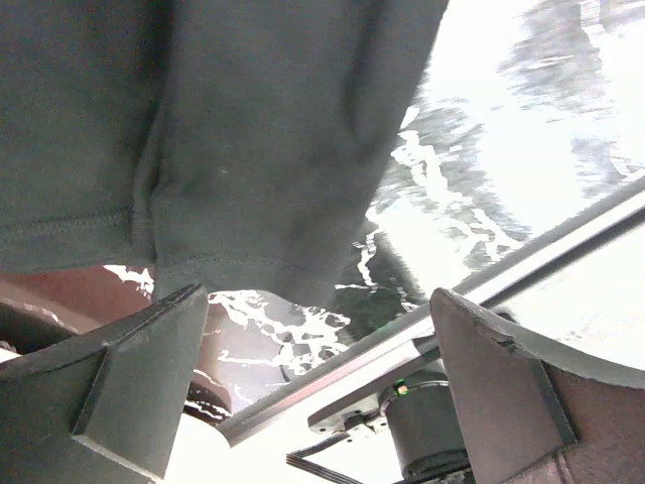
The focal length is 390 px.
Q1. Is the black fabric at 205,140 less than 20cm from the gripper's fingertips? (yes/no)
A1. Yes

